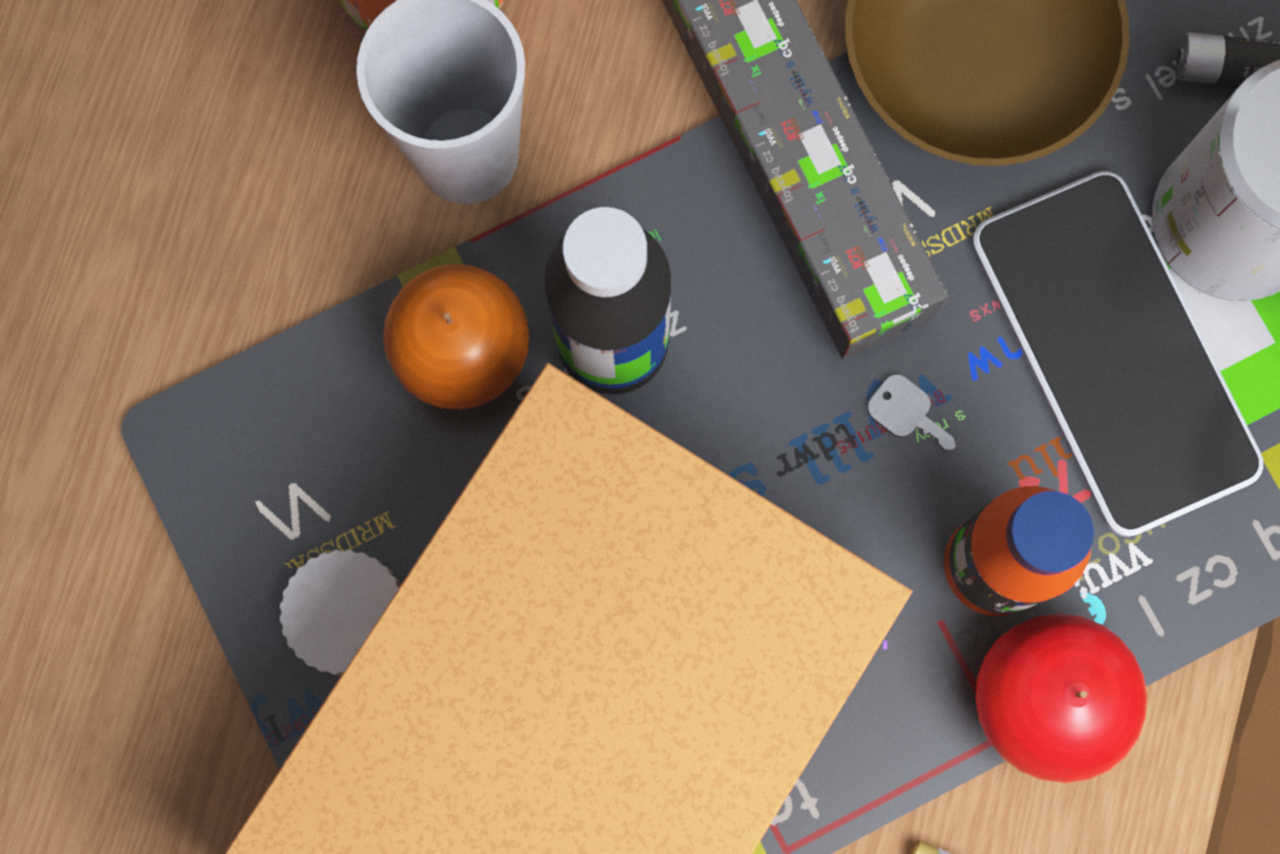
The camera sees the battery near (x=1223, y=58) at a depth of 83.7 cm.
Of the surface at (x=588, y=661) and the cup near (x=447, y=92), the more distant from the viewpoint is the cup near (x=447, y=92).
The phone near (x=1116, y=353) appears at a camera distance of 82.7 cm.
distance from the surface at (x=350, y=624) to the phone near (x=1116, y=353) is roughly 34.8 cm
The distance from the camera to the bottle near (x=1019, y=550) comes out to 70.1 cm.
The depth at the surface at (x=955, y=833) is 80.3 cm.
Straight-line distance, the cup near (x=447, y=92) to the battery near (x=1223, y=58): 34.0 cm.
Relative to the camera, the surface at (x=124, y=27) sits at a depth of 86.6 cm.
